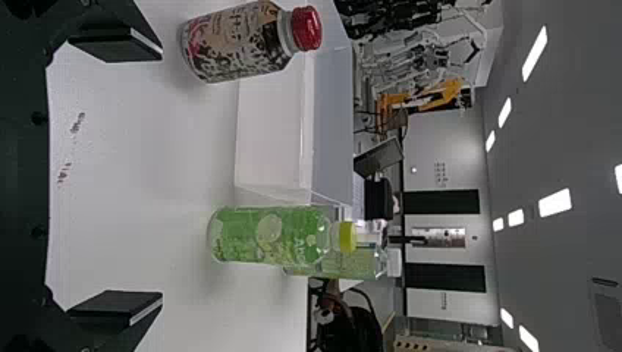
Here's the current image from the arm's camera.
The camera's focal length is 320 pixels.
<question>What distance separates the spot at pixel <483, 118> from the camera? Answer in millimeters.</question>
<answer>7347 mm.</answer>
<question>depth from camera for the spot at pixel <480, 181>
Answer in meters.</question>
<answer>7.311 m.</answer>
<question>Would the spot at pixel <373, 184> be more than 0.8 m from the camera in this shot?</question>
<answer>Yes.</answer>
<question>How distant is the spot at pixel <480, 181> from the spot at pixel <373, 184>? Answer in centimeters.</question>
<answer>671.7 cm.</answer>
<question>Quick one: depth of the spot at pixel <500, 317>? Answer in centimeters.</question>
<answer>710.5 cm.</answer>
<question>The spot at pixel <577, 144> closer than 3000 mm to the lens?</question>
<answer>No.</answer>
